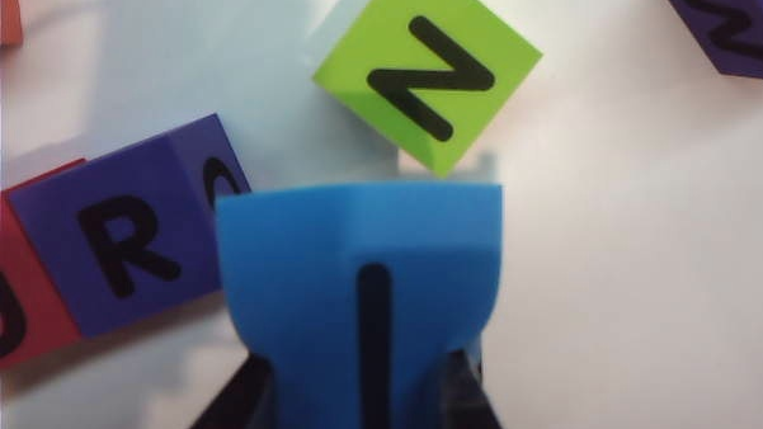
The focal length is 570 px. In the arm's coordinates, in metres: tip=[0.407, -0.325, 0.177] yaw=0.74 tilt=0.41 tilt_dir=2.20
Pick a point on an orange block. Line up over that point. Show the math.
Orange block: at (9, 18)
Where the gripper would land: (361, 353)
Error right in the picture ≈ -0.128 m
Error up in the picture ≈ 0.063 m
Picture right, in the arm's axes = (cos(yaw), sin(yaw)) = (cos(0.74), sin(0.74)) = (0.738, 0.674)
Picture up, in the arm's axes = (-sin(yaw), cos(yaw)) = (-0.674, 0.738)
Move = error right * picture right + error up * picture up = -0.128 * (0.738, 0.674) + 0.063 * (-0.674, 0.738) = (-0.137, -0.040) m
Goal = tip + move = (0.407, -0.325) + (-0.137, -0.040) = (0.270, -0.365) m
Distance to move = sqrt((-0.137)^2 + (-0.040)^2) = 0.143 m
Lined up to begin with (within 0.02 m)? 0.143 >= 0.02, so no
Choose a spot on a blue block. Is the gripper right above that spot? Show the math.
Blue block: at (357, 282)
Where the gripper would land: (361, 353)
Error right in the picture ≈ -0.001 m
Error up in the picture ≈ 0.012 m
Picture right, in the arm's axes = (cos(yaw), sin(yaw)) = (cos(0.74), sin(0.74)) = (0.738, 0.674)
Picture up, in the arm's axes = (-sin(yaw), cos(yaw)) = (-0.674, 0.738)
Move = error right * picture right + error up * picture up = -0.001 * (0.738, 0.674) + 0.012 * (-0.674, 0.738) = (-0.009, 0.008) m
Goal = tip + move = (0.407, -0.325) + (-0.009, 0.008) = (0.398, -0.317) m
Distance to move = sqrt((-0.009)^2 + 0.008^2) = 0.012 m
Lined up (within 0.02 m)? 0.012 < 0.02, so yes
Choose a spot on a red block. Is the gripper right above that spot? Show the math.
Red block: at (38, 325)
Where the gripper would land: (361, 353)
Error right in the picture ≈ -0.100 m
Error up in the picture ≈ -0.031 m (measured parallel to the ground, though from here the point appears above the landing spot)
Picture right, in the arm's axes = (cos(yaw), sin(yaw)) = (cos(0.74), sin(0.74)) = (0.738, 0.674)
Picture up, in the arm's axes = (-sin(yaw), cos(yaw)) = (-0.674, 0.738)
Move = error right * picture right + error up * picture up = -0.100 * (0.738, 0.674) + (-0.031) * (-0.674, 0.738) = (-0.053, -0.090) m
Goal = tip + move = (0.407, -0.325) + (-0.053, -0.090) = (0.354, -0.415) m
Distance to move = sqrt((-0.053)^2 + (-0.090)^2) = 0.104 m
Lined up (within 0.02 m)? 0.104 >= 0.02, so no
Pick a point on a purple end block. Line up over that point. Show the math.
Purple end block: at (119, 227)
Where the gripper would land: (361, 353)
Error right in the picture ≈ -0.075 m
Error up in the picture ≈ -0.001 m
Picture right, in the arm's axes = (cos(yaw), sin(yaw)) = (cos(0.74), sin(0.74)) = (0.738, 0.674)
Picture up, in the arm's axes = (-sin(yaw), cos(yaw)) = (-0.674, 0.738)
Move = error right * picture right + error up * picture up = -0.075 * (0.738, 0.674) + (-0.001) * (-0.674, 0.738) = (-0.055, -0.051) m
Goal = tip + move = (0.407, -0.325) + (-0.055, -0.051) = (0.352, -0.376) m
Distance to move = sqrt((-0.055)^2 + (-0.051)^2) = 0.075 m
Lined up to begin with (within 0.02 m)? 0.075 >= 0.02, so no
